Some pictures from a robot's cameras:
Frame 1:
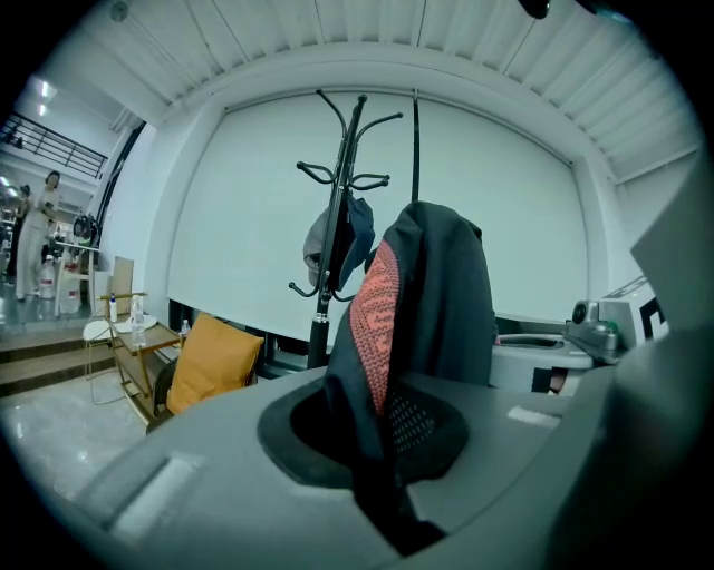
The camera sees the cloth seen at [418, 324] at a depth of 4.0 inches.
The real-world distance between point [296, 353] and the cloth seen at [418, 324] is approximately 62.0 inches.
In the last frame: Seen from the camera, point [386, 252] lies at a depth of 3.9 inches.
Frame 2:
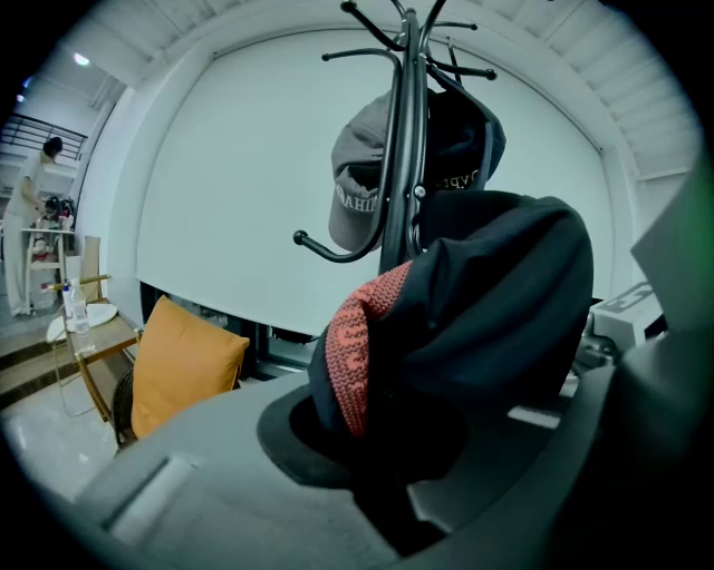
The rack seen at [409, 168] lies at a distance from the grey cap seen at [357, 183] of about 2.9 inches.
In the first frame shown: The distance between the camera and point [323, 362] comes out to 18.1 inches.
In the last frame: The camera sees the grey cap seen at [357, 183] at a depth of 7.6 inches.
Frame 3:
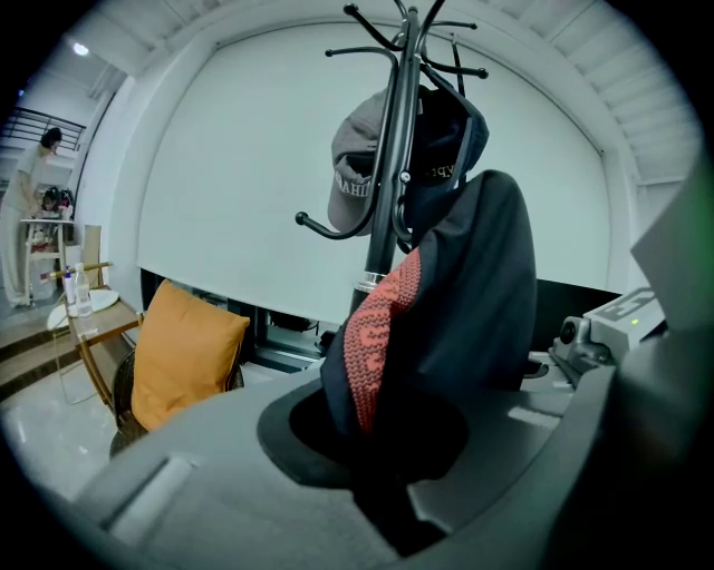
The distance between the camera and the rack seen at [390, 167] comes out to 6.7 inches.
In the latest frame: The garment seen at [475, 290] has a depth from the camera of 3.8 inches.
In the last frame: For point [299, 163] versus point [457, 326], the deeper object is point [299, 163].
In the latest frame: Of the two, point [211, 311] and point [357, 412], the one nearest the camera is point [357, 412].
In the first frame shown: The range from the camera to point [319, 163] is 34.4 inches.
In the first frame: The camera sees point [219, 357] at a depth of 22.0 inches.
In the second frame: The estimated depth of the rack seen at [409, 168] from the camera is 5.7 inches.
